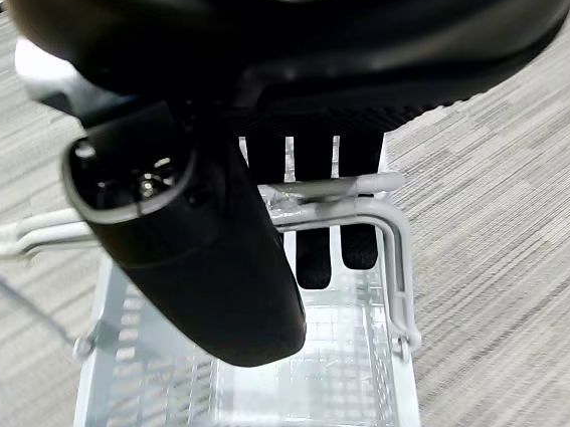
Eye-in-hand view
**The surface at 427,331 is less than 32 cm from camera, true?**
No

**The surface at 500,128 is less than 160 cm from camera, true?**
Yes

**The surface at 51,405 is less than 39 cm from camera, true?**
No

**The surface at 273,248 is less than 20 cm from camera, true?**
Yes

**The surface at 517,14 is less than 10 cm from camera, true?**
Yes

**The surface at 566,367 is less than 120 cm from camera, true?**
Yes

